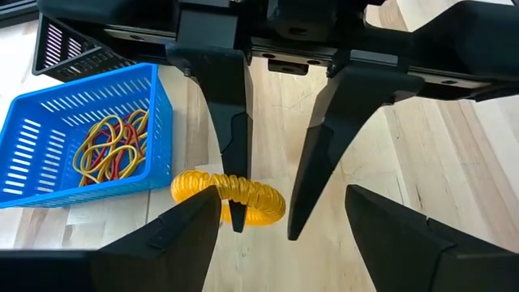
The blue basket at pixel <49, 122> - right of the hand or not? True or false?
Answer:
false
